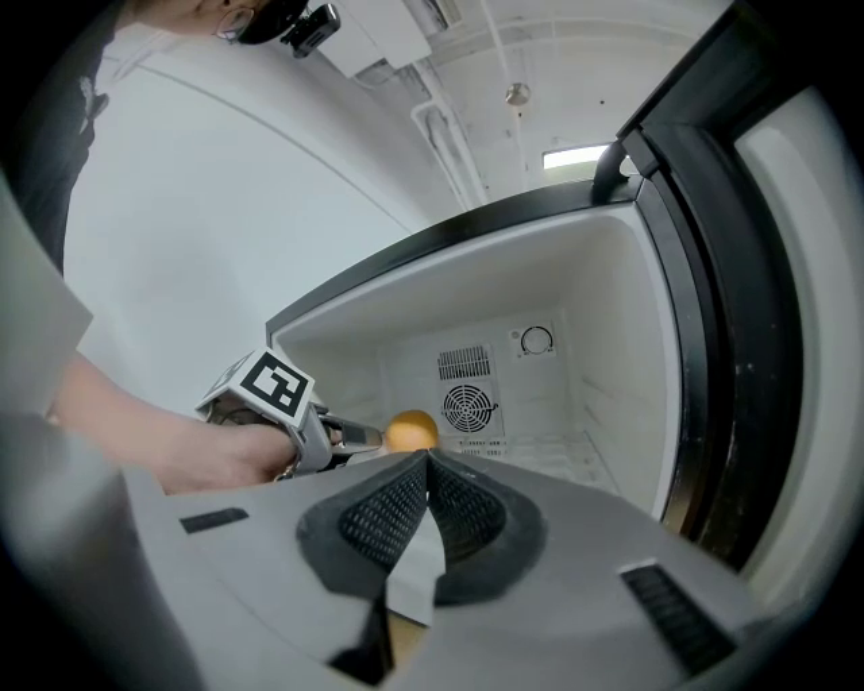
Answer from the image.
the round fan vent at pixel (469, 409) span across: 8 centimetres
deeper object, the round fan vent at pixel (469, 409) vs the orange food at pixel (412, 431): the round fan vent
